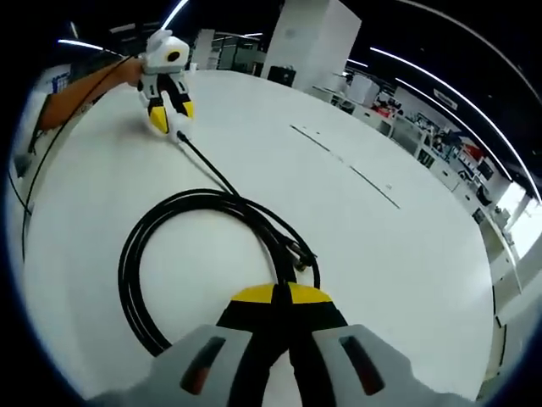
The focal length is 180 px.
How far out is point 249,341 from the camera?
5.3 cm

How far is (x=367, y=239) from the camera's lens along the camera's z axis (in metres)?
0.191

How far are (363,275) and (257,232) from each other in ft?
0.372

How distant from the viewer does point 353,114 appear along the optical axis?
1930mm

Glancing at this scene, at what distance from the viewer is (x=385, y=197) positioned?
27.6 cm

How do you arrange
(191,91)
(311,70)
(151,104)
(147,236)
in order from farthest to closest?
(311,70) → (191,91) → (151,104) → (147,236)

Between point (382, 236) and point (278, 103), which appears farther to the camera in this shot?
point (278, 103)

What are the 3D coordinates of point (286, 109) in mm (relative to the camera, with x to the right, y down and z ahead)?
(17, -304, 506)

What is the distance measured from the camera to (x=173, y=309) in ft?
0.307

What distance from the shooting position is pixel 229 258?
0.451 ft

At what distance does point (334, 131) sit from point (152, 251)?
0.495m

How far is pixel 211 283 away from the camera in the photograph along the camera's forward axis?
0.118 metres

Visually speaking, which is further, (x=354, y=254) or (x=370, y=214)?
(x=370, y=214)

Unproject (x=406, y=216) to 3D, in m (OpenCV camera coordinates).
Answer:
(0.217, 0.018, 0.252)

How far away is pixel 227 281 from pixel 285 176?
15.7cm

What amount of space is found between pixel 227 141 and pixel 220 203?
0.153 meters

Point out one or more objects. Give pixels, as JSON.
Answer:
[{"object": "cable", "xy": [207, 203]}]

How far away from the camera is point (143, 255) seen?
0.369 feet
